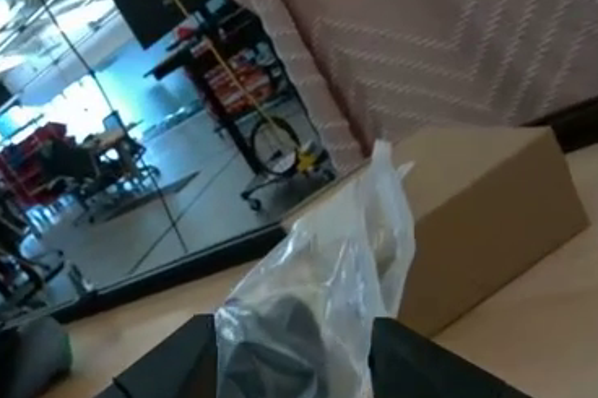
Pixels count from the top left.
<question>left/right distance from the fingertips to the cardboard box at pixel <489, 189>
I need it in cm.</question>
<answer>Should be 9.5 centimetres to the right.</answer>
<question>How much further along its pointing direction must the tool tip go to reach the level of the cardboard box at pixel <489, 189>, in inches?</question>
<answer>Around 4.7 inches to go.</answer>
